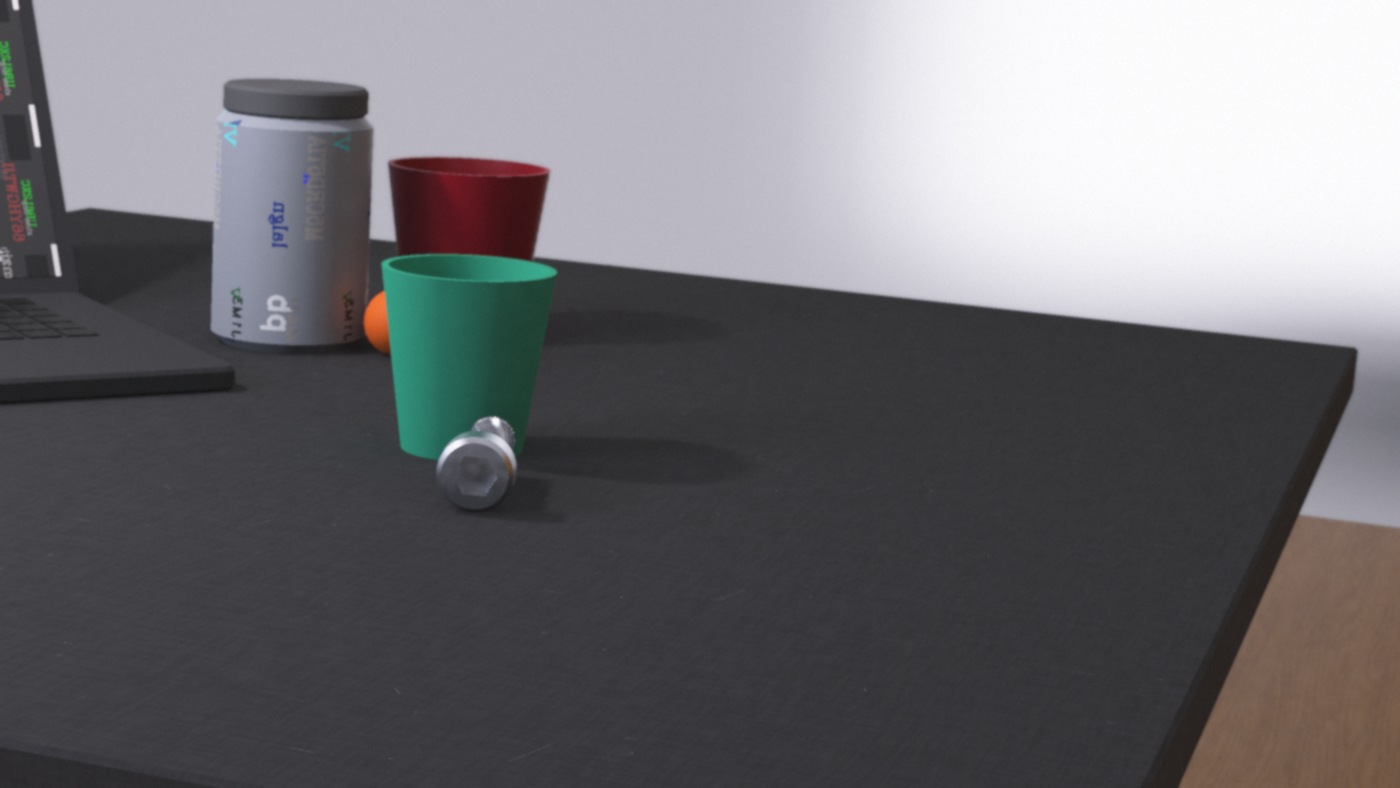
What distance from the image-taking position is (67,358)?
3.941 ft

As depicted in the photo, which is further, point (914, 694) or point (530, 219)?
point (530, 219)

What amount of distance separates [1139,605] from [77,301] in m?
0.670

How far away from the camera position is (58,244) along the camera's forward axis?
1.390 meters

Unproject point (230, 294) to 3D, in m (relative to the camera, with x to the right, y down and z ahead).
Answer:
(-0.244, -0.052, 1.308)

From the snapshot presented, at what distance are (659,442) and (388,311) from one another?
0.144 meters

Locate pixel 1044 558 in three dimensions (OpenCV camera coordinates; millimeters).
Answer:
(136, 65, 989)

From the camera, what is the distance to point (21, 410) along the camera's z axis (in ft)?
3.732

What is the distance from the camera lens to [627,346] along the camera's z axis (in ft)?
4.579

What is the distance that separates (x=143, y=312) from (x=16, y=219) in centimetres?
8.5

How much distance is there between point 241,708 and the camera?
0.752m

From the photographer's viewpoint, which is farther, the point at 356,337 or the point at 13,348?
the point at 356,337

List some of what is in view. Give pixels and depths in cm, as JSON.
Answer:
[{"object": "cup", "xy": [464, 343], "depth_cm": 107.3}]

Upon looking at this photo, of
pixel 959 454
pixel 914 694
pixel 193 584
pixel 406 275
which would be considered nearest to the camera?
pixel 914 694

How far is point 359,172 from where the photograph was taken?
51.56 inches

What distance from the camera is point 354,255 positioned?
1317mm

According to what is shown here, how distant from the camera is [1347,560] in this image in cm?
493.9

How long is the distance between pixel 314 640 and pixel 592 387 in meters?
0.464
